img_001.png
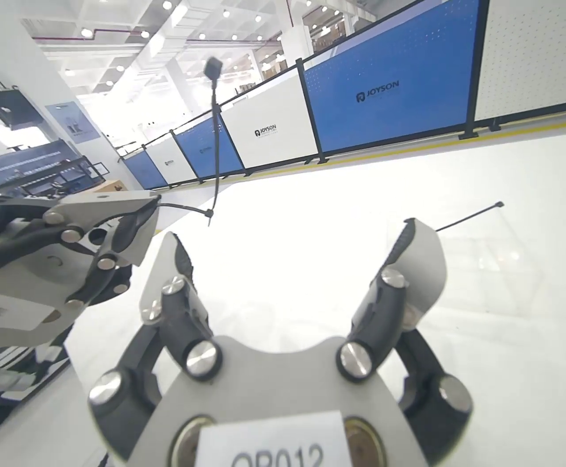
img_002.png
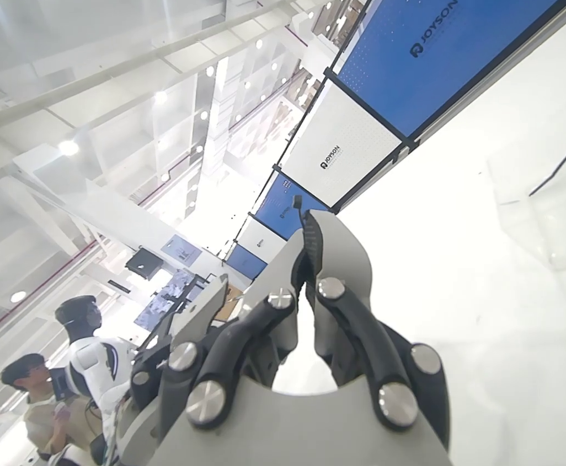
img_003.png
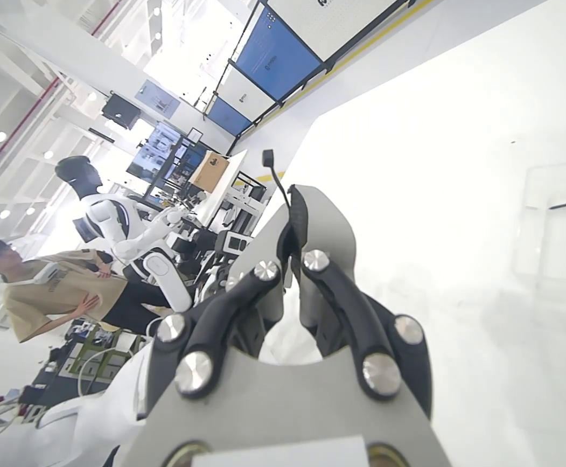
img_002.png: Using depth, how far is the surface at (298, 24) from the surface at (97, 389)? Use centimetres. 643.5
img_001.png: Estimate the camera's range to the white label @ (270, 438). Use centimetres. 4.2
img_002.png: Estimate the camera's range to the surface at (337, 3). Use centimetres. 510.7
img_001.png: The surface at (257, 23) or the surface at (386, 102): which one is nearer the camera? surface at (386, 102)
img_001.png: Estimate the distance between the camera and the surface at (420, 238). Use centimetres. 8.4
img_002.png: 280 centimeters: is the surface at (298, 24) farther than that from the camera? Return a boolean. True
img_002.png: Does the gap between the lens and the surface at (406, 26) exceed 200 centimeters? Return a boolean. False
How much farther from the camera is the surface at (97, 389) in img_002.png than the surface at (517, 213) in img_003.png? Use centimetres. 96.5
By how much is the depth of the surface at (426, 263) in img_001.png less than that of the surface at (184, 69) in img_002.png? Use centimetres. 386.8
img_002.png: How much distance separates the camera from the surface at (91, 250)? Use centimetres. 488.2
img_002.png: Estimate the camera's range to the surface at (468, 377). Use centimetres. 14.0
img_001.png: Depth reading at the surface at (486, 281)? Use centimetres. 18.0
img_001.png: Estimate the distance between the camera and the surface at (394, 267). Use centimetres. 7.9
